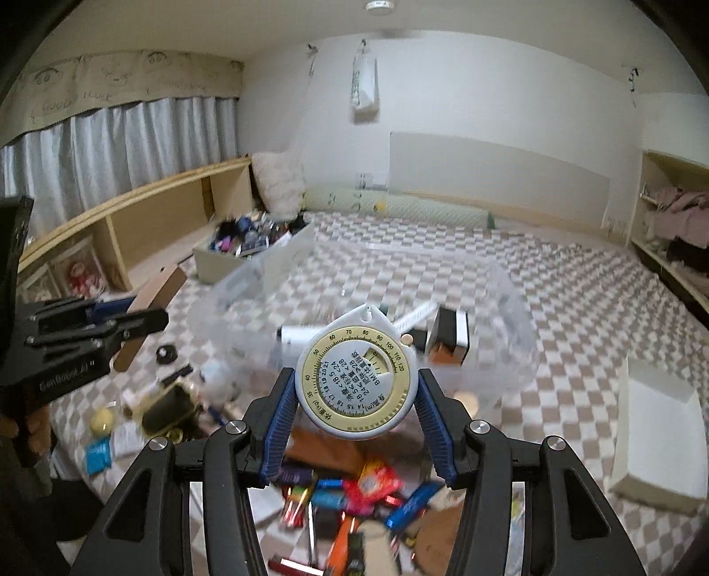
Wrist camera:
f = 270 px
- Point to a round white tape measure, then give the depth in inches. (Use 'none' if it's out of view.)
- column 357, row 386, 4.1 inches
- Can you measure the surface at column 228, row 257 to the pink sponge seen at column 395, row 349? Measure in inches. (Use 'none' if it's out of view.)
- none
